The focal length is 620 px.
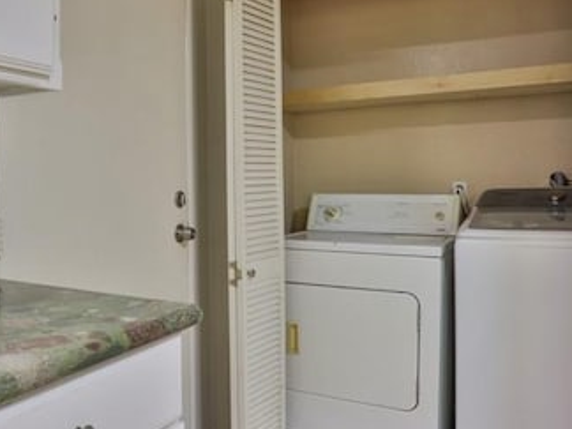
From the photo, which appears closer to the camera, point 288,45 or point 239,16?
point 239,16

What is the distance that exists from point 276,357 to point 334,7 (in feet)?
5.59

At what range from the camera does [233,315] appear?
228 cm

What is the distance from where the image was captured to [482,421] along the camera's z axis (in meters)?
2.35

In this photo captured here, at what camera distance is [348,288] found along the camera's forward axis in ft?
8.24

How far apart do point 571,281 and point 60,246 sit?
5.48 feet

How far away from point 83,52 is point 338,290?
1.35 meters

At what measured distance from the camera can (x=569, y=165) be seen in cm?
268

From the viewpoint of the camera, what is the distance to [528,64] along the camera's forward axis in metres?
2.71

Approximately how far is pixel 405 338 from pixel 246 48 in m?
1.24

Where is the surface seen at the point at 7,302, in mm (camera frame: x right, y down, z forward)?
(-578, 184, 1222)

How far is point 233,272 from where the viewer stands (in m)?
2.26

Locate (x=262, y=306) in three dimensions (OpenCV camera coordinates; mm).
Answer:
(-100, 352, 2395)

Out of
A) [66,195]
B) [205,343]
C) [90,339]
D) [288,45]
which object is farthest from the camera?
[288,45]

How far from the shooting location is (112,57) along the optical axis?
1972 mm

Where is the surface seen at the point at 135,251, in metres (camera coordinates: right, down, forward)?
(-0.53, 0.13, 2.10)

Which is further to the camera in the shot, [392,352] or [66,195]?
[392,352]

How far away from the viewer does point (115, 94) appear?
6.54ft

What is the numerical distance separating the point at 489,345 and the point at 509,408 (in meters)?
0.22

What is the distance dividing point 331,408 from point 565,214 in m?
1.18

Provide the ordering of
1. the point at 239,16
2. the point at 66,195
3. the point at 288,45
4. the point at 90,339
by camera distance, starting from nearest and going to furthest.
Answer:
the point at 90,339, the point at 66,195, the point at 239,16, the point at 288,45

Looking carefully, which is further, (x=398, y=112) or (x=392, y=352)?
(x=398, y=112)

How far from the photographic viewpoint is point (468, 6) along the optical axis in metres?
2.82
